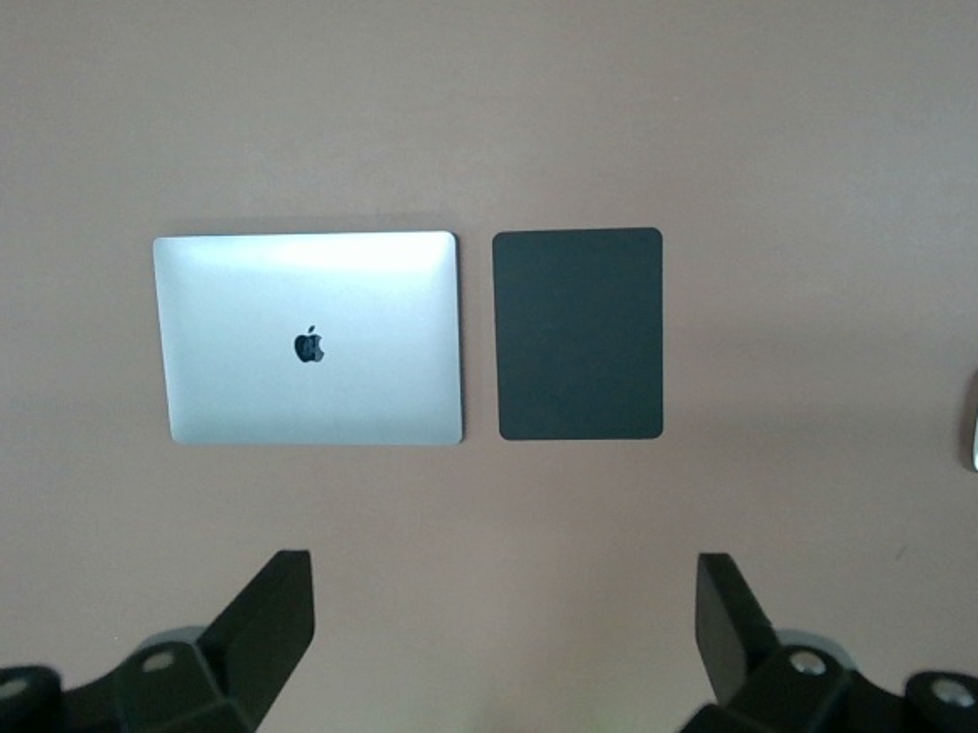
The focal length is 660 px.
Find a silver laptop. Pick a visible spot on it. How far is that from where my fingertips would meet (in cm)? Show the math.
Where the fingertips would meet: pixel (503, 586), depth: about 16.4 cm
Silver laptop: pixel (306, 339), depth: about 64.7 cm
Forward = object depth - fingertip depth = 64.7 - 16.4 = 48.3 cm
Right of the fingertips: about -22.7 cm
Down from the fingertips: about -6.2 cm
Total distance = sqrt(forward^2 + right^2 + down^2) = sqrt(48.3^2 + (-22.7)^2 + (-6.2)^2) = 53.7 cm
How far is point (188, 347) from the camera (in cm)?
65.5
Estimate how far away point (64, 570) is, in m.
0.70
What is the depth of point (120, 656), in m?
0.71
